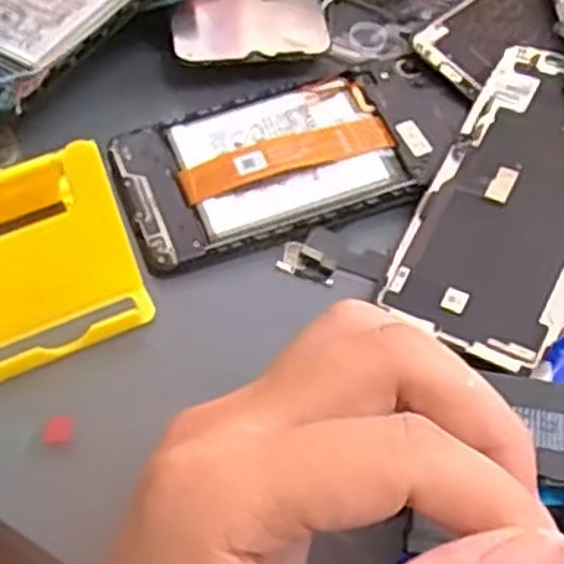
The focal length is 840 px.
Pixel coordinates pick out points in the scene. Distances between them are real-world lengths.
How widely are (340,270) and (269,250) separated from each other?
0.029 meters

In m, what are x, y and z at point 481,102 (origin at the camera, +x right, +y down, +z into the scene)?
(0.081, -0.073, 0.357)

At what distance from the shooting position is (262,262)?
1.089ft

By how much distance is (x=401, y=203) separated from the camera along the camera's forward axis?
0.344m

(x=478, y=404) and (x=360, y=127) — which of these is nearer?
(x=478, y=404)

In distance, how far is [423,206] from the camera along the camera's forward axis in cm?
33.6

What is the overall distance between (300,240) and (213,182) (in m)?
0.043

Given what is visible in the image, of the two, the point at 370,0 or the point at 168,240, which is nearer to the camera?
the point at 168,240

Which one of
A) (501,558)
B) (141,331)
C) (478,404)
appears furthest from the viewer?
(141,331)

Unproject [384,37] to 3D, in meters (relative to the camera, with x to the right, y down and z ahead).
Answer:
(0.047, -0.113, 0.402)

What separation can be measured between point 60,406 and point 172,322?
0.052 m

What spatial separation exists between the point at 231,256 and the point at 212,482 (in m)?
0.162

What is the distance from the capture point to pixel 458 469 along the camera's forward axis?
7.06 inches

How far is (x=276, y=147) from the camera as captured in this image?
13.84 inches

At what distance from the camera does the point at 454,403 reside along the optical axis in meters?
0.197

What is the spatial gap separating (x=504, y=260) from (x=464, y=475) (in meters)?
0.158

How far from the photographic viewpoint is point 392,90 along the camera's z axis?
0.371m

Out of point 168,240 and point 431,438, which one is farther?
point 168,240

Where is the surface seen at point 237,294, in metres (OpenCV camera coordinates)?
(-0.017, 0.005, 0.325)

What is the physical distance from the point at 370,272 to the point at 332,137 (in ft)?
0.207

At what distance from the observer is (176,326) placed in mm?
314

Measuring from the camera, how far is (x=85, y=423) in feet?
0.946

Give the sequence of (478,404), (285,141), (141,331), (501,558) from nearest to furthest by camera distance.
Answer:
1. (501,558)
2. (478,404)
3. (141,331)
4. (285,141)
